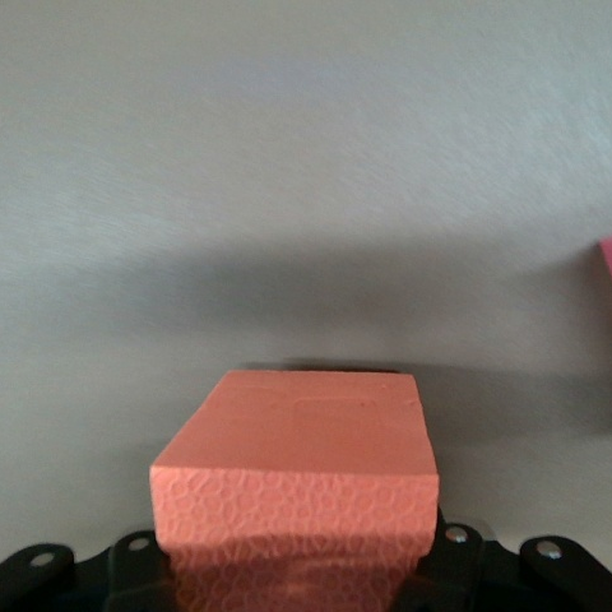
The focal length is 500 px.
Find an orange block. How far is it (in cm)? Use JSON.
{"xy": [295, 490], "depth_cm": 9.7}
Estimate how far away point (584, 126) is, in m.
0.143
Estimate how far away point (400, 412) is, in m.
0.125
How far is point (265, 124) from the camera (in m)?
0.159
